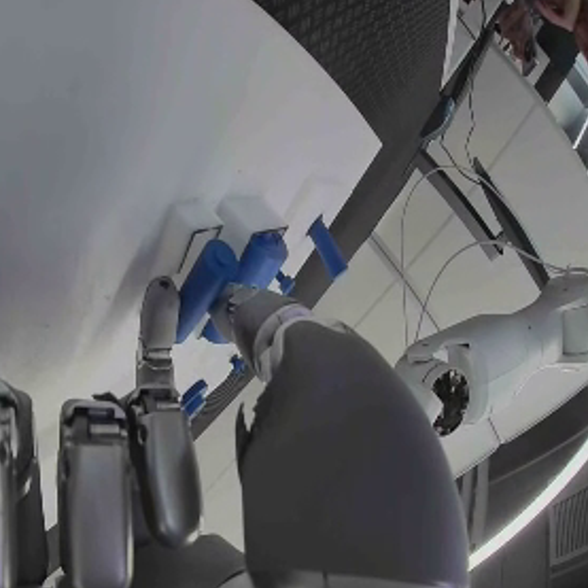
The vector from the surface at (117,385) to the surface at (200,260) has a length of 9.5 centimetres.
A straight line from the surface at (117,304) to the surface at (83,236) would be 3.9 centimetres long.
Relative to the camera, the surface at (200,260) sits at a depth of 10.9 centimetres.
The camera sees the surface at (245,164) at a depth of 12.6 centimetres.
The estimated depth of the surface at (327,64) from the camera is 13.4 centimetres.
The vector from the surface at (296,73) to the surface at (245,164) has a length of 4.0 centimetres.
From the viewpoint of this photo, the surface at (117,304) is 10.3 centimetres away.
Measured from the camera, the surface at (296,73) is 11.5 centimetres away.
